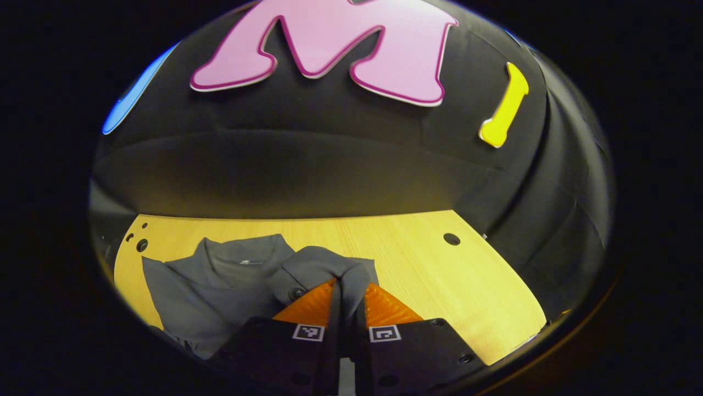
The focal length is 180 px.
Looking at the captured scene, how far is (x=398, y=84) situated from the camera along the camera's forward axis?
177 millimetres

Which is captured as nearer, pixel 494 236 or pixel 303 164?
pixel 303 164

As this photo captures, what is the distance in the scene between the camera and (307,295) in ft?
0.340

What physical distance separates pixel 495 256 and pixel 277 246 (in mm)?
564

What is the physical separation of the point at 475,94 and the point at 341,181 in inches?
12.53

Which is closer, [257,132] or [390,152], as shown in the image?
[257,132]

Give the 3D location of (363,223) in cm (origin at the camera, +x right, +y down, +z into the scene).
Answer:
(3.0, 5.8, 42.2)

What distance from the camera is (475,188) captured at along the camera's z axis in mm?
429

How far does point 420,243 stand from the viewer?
386 millimetres

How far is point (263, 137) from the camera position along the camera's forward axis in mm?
207

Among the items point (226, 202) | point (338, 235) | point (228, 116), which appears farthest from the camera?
point (338, 235)

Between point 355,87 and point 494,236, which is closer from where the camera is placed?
point 355,87

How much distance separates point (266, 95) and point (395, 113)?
17.7cm

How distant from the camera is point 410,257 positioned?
345 mm

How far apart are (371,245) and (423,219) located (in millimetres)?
201

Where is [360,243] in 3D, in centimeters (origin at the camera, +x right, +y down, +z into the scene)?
(1.9, 9.9, 36.7)

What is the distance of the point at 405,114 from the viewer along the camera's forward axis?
0.222 meters

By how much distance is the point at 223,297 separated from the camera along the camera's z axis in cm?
18.7

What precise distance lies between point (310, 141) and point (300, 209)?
176 millimetres

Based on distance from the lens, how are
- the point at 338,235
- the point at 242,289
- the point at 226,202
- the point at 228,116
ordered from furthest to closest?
the point at 338,235
the point at 226,202
the point at 242,289
the point at 228,116

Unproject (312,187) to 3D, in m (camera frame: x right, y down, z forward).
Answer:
(-0.070, -0.031, 0.309)

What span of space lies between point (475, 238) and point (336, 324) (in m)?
0.523

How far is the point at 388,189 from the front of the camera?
0.357 metres
